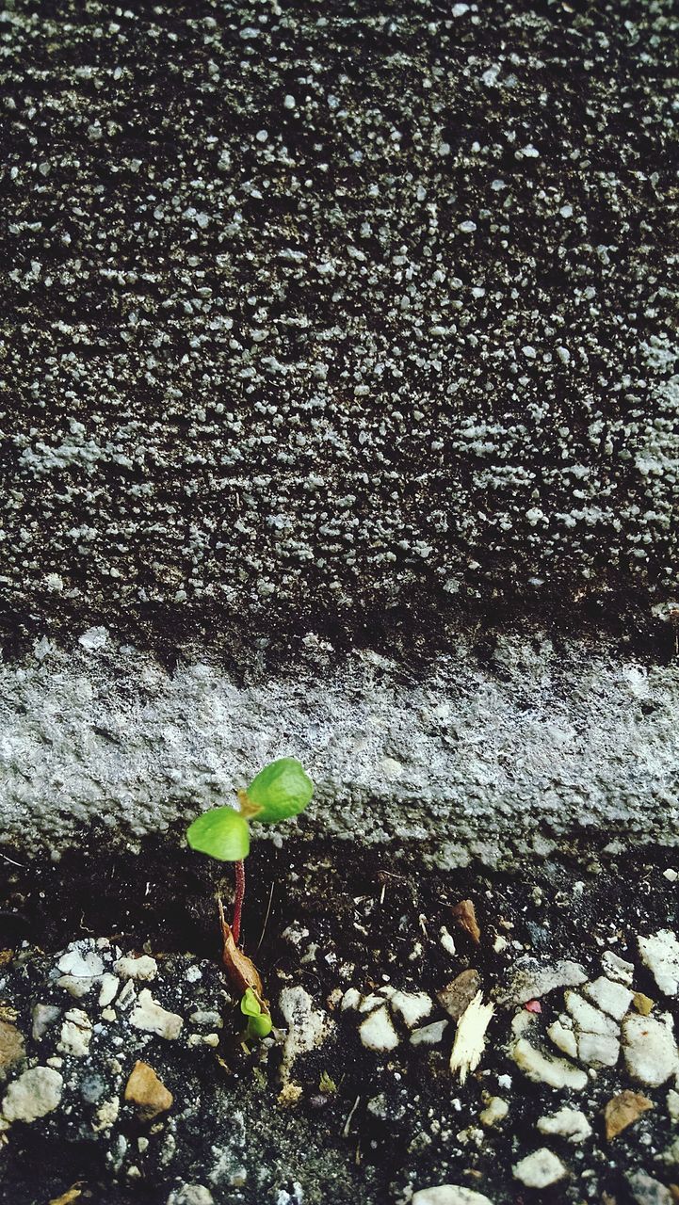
How long is the tiny sprout at soil near x=234, y=846 in actual size? No need to be exact.
0.04 meters

Determine the length of the dead leaf fragment near x=239, y=963. No need to be exact.
0.02 meters

Between the rocky debris near x=471, y=1036 and the reddish plant stem near x=237, y=899, how far is it? No need to be exact.
0.04 meters

Let me know the depth of the dead leaf fragment near x=239, y=963. No need to be exact.
0.16 meters

